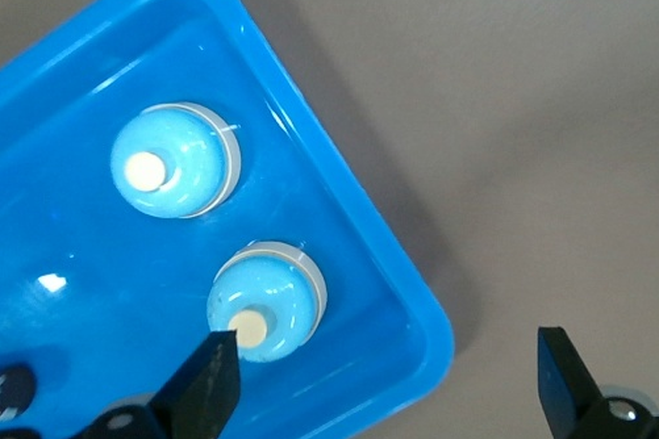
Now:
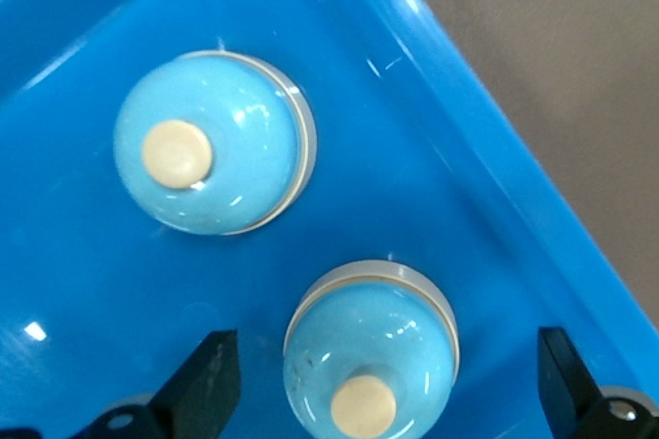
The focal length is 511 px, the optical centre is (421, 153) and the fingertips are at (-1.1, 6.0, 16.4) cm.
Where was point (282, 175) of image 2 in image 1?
[213, 183]
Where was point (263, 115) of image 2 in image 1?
[202, 147]
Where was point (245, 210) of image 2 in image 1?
[188, 205]
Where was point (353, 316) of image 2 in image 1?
[253, 275]
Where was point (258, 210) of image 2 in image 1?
[197, 205]
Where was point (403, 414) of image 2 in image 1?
[275, 336]
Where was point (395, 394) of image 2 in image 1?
[267, 323]
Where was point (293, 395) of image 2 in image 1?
[210, 319]
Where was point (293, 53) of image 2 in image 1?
[228, 104]
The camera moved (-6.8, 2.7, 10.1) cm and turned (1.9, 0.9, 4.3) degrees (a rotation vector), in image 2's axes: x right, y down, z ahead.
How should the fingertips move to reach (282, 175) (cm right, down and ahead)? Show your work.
Same point in image 1: (213, 183)
Lens distortion: small
With the camera's turn undone = (213, 183) rotated by (-1.9, -0.9, -4.3) degrees = (206, 216)
Parallax in x = 206 - 282 = -76 px
Pixels from centre = 206 - 421 = -215 px
Depth = (focal length * move right - pixels from centre * move ahead) / parallax = (511 * (-6.8) - (-215) * 10.1) / (-76) = (-3474.8 - (-2171.5)) / (-76) = -1303.3 / (-76) = 17.1 cm
Right of the camera = (x - centre x) * depth / focal length = (282 - 421) * 17.1 / 511 = -4.7 cm
Down from the camera = (y - centre y) * depth / focal length = (175 - 153) * 17.1 / 511 = 0.7 cm
From the fingertips = (right, down, depth) - fingertips = (-4.7, 0.7, 17.1) - (-1.1, 6.0, 16.4) = (-3.6, -5.3, 0.7) cm
Between the fingers? no
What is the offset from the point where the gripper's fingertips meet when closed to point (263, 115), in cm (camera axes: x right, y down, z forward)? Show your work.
Same point in image 1: (202, 147)
Lens distortion: small
With the camera's turn undone = (202, 147) rotated by (-1.9, -0.9, -4.3) degrees = (193, 181)
Parallax in x = 193 - 263 = -70 px
Pixels from centre = 193 - 421 = -228 px
Depth = (focal length * move right - pixels from centre * move ahead) / parallax = (511 * (-6.8) - (-228) * 10.1) / (-70) = (-3474.8 - (-2302.8)) / (-70) = -1172 / (-70) = 16.7 cm
Right of the camera = (x - centre x) * depth / focal length = (263 - 421) * 16.7 / 511 = -5.2 cm
Down from the camera = (y - centre y) * depth / focal length = (115 - 153) * 16.7 / 511 = -1.2 cm
From the fingertips = (right, down, depth) - fingertips = (-5.2, -1.2, 16.7) - (-1.1, 6.0, 16.4) = (-4.1, -7.2, 0.3) cm
Between the fingers? no
